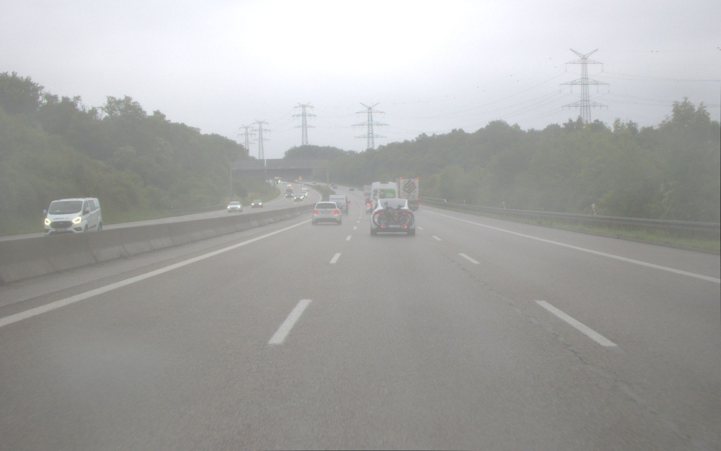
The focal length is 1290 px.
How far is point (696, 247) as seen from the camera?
39.5 m

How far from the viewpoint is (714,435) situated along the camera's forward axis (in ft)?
27.6

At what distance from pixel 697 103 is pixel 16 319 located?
4727cm

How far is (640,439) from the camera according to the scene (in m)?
8.40

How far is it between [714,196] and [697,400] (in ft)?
156

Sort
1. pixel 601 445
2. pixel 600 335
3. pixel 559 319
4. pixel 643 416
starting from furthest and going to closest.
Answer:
pixel 559 319 > pixel 600 335 > pixel 643 416 > pixel 601 445

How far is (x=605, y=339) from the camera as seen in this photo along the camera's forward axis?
46.1 ft

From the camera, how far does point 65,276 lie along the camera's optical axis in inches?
1000

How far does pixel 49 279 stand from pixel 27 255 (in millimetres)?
772

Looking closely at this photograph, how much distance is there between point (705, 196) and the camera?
186 feet

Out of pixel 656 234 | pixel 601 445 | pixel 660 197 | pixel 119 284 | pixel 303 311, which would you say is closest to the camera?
pixel 601 445

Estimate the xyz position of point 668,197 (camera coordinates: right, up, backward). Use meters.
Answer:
(15.32, 1.17, -63.41)

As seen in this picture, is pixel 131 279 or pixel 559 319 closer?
pixel 559 319

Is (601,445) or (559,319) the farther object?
(559,319)

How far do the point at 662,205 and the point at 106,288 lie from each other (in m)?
45.3

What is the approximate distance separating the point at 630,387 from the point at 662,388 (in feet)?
1.15

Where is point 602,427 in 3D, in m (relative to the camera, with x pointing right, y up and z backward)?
(1.65, -1.38, -8.67)

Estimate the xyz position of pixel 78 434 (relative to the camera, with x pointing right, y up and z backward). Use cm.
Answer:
(-183, -138, -841)

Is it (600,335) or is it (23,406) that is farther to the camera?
(600,335)

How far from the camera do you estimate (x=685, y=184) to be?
2489 inches

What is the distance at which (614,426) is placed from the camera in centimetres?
881

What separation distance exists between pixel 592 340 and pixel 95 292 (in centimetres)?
966

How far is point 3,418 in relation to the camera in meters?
9.02
